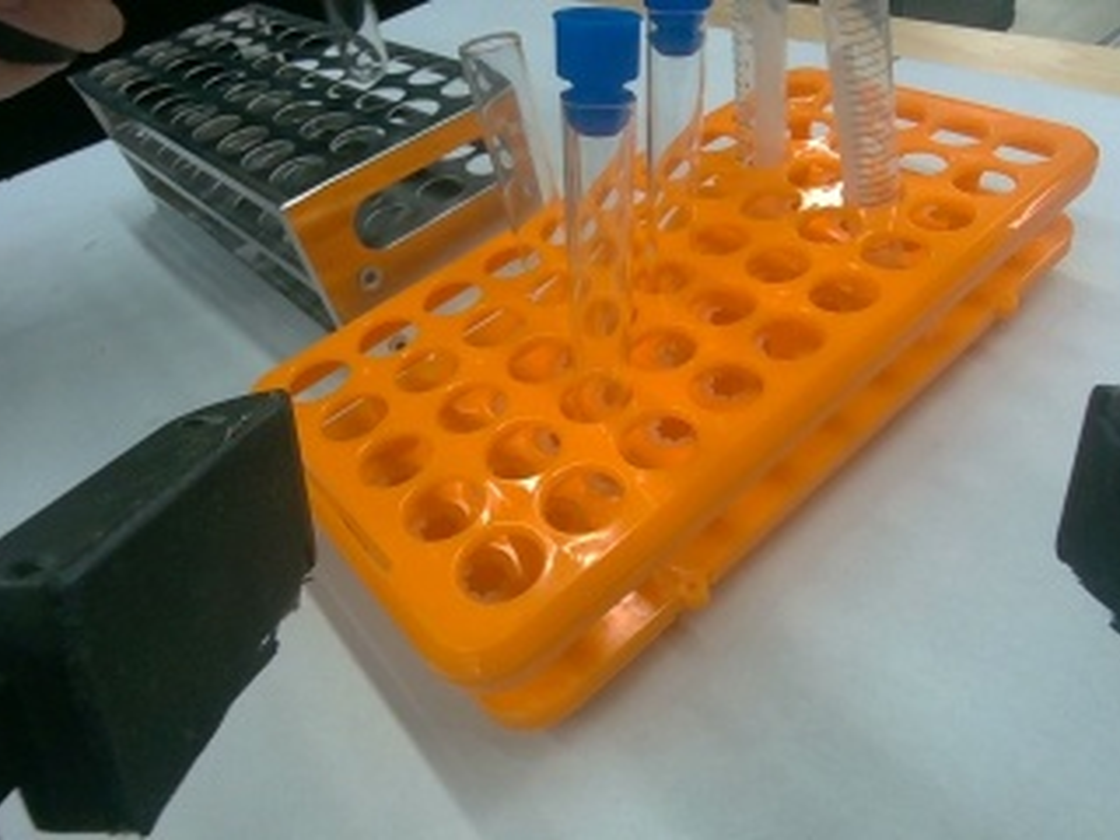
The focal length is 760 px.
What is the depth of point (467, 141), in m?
0.269
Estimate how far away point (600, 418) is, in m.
0.186
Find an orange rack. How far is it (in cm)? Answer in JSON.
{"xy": [533, 530], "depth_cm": 16.1}
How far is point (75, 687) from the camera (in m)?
0.058
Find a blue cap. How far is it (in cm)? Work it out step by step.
Location: (586, 68)
Endpoints: (558, 71), (638, 71)
Size in pixels = 638 - 558 = 80 px
Actual size ≈ 1.5 cm
Distance = focal length · actual size / size in pixels = 760 · 1.5 / 80 = 14.2 cm
